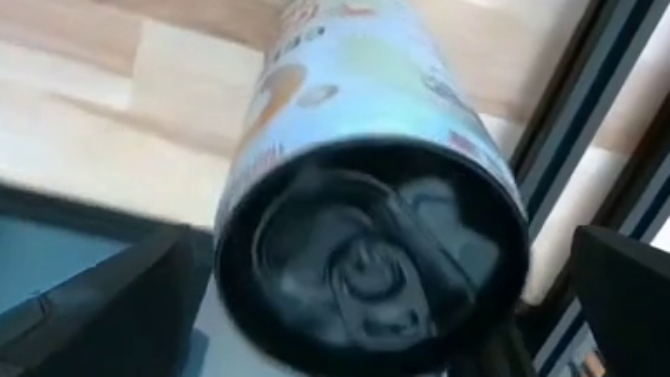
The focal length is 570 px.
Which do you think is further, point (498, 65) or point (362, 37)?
point (498, 65)

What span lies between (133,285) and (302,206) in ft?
0.099

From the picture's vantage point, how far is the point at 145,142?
0.859 feet

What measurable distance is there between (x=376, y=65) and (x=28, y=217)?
22.9cm

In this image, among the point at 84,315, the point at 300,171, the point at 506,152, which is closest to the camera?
the point at 84,315

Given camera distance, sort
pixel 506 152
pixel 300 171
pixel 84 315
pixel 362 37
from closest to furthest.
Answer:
pixel 84 315
pixel 300 171
pixel 362 37
pixel 506 152

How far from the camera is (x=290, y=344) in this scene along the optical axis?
10.8cm

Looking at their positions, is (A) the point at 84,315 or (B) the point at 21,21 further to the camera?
(B) the point at 21,21

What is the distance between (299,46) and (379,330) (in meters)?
0.065

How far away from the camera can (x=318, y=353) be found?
0.358 feet

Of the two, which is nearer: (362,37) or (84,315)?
(84,315)

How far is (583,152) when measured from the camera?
0.806 feet

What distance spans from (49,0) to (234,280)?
18.2 cm

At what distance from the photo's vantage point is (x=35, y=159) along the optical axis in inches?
10.46

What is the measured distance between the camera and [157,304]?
89 millimetres

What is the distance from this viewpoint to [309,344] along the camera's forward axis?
0.109 metres

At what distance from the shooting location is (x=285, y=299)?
105mm

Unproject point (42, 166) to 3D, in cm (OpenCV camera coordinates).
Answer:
(-13.8, -1.1, 26.8)

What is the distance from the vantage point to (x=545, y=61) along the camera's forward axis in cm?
24.1

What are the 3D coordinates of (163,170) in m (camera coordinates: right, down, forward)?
(-0.081, -0.009, 0.270)

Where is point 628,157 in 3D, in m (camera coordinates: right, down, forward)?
(0.137, -0.014, 0.259)

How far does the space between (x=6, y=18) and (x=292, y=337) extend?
20.2 centimetres
